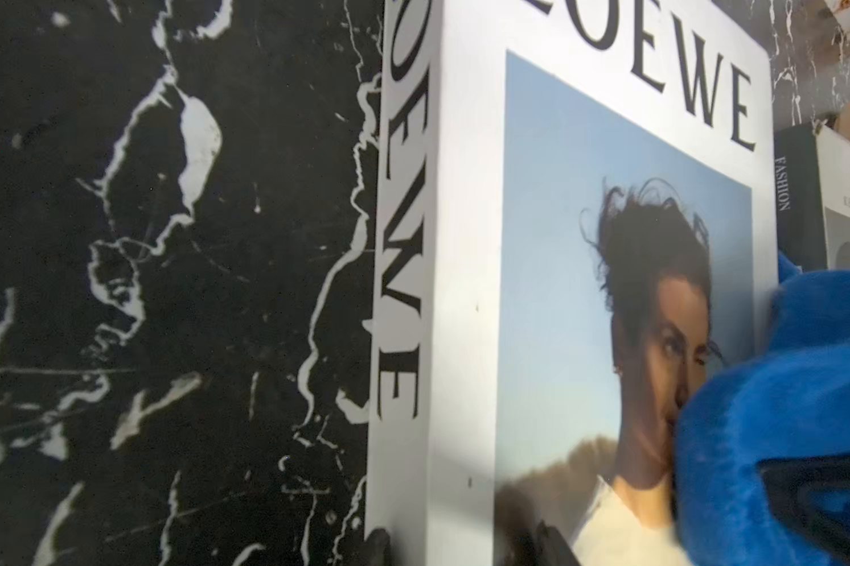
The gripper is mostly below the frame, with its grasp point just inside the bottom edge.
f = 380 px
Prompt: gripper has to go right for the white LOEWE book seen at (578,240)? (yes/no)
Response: yes

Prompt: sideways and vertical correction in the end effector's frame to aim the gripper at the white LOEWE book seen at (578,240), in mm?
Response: right: 31 mm, up: 61 mm

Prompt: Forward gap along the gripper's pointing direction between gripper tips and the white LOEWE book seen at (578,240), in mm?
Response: roughly 45 mm

